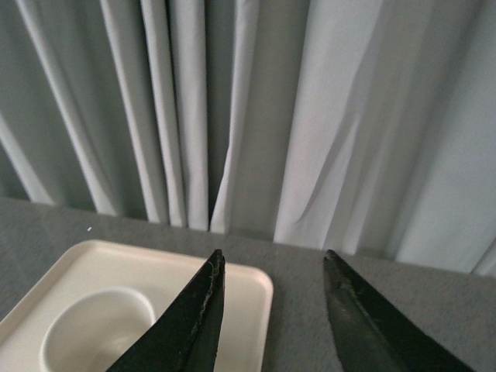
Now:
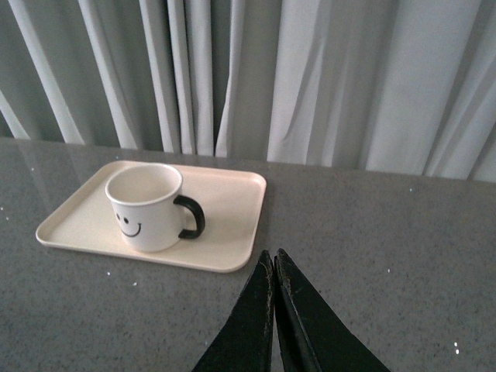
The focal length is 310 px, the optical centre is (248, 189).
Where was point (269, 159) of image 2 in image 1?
[276, 240]
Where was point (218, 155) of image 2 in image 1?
[213, 230]
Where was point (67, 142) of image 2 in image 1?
[33, 201]
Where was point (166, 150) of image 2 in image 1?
[150, 220]
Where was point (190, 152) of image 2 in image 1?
[179, 224]
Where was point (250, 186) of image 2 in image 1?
[253, 289]
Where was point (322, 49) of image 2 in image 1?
[356, 127]
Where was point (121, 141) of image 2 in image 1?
[97, 205]
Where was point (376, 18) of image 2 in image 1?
[430, 87]
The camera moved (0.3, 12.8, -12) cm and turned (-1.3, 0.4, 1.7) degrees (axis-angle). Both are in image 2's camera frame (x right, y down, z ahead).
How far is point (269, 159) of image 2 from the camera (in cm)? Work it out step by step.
Match in image 1: (276, 240)
Lens distortion: small
Without the rotation = (276, 240) rotated by (1.3, -0.4, -1.7) degrees = (275, 232)
Shift in y = 232 − 159 = 73 px
Pixels from centre = 232 − 189 = 43 px
Depth = (focal length × move down − pixels from centre × move ahead) ÷ shift = (310 × 12.8 − 43 × (-12)) ÷ 73 = (3968 − (-516)) ÷ 73 = 4484 ÷ 73 = 61.4 cm
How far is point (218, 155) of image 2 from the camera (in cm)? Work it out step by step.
Match in image 1: (213, 230)
Lens distortion: small
Without the rotation = (213, 230) rotated by (1.3, -0.4, -1.7) degrees = (212, 224)
Shift in y = 224 − 155 = 69 px
Pixels from centre = 224 − 189 = 35 px
Depth = (focal length × move down − pixels from centre × move ahead) ÷ shift = (310 × 12.8 − 35 × (-12)) ÷ 69 = (3968 − (-420)) ÷ 69 = 4388 ÷ 69 = 63.6 cm
